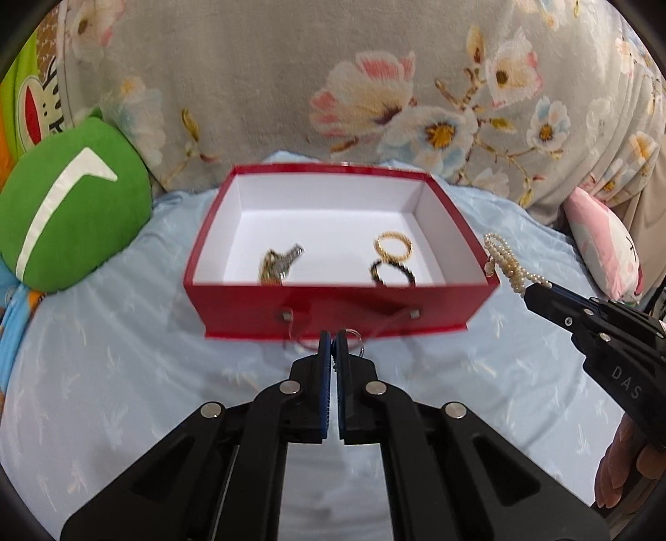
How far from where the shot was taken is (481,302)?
26.1 centimetres

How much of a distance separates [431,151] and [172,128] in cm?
50.7

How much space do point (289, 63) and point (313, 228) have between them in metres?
0.281

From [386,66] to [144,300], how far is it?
0.513 meters

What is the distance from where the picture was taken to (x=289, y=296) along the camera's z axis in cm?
21.9

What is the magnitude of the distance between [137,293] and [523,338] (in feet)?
1.852

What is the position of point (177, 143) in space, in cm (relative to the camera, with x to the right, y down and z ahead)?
(-28.9, -23.6, 37.1)

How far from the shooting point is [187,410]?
0.636 ft

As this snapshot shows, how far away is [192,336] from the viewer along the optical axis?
0.257 meters

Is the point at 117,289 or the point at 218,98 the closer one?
the point at 117,289

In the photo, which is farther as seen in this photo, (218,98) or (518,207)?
(518,207)

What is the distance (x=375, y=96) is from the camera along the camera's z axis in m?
0.366

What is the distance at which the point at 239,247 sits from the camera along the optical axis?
0.364m

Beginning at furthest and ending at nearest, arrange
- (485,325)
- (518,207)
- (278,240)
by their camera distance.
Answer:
(518,207)
(278,240)
(485,325)

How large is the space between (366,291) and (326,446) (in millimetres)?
147

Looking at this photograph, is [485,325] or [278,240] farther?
[278,240]

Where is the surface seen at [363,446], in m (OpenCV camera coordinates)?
(0.027, 0.160, 0.193)

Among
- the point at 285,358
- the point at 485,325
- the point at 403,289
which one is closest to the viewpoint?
the point at 403,289

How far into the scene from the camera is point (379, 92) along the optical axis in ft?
1.178

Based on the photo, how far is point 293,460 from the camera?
177 mm

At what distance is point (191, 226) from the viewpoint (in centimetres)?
36.8

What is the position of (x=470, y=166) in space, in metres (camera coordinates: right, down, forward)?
(0.325, -0.246, 0.508)

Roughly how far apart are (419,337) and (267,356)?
0.176 meters
